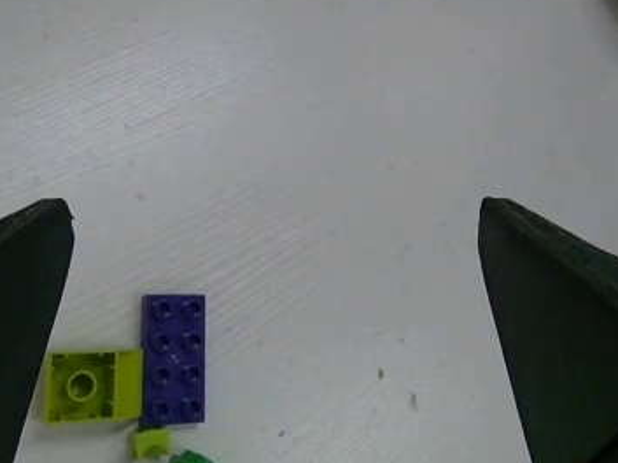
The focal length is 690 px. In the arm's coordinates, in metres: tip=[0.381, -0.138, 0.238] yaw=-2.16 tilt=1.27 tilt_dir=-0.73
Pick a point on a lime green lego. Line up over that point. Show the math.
Lime green lego: pixel (88, 383)
Spot straight below the gripper: (95, 312)
Error right in the picture ≈ -0.002 m
Error up in the picture ≈ -0.034 m
Picture right, in the arm's axes = (cos(yaw), sin(yaw)) = (cos(-2.16), sin(-2.16)) = (-0.556, -0.831)
Picture up, in the arm's axes = (-sin(yaw), cos(yaw)) = (0.831, -0.556)
Move = error right × picture right + error up × picture up = -0.002 × (-0.556, -0.831) + (-0.034) × (0.831, -0.556) = (-0.027, 0.021) m
New position = tip + move = (0.381, -0.138) + (-0.027, 0.021) = (0.354, -0.117) m
Length of the move = √((-0.027)² + 0.021²) = 0.034 m
Lined up before the move (within 0.02 m)? 0.034 ≥ 0.02, so no
